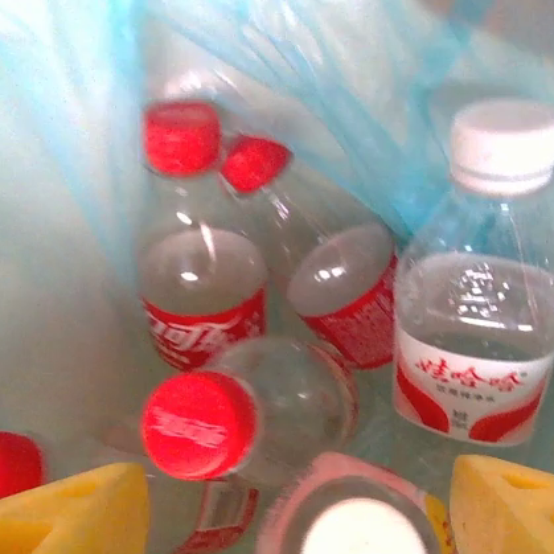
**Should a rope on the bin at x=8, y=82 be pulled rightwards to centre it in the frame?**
yes

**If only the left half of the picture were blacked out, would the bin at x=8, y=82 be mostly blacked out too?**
yes

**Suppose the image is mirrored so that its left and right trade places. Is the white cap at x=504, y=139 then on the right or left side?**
left

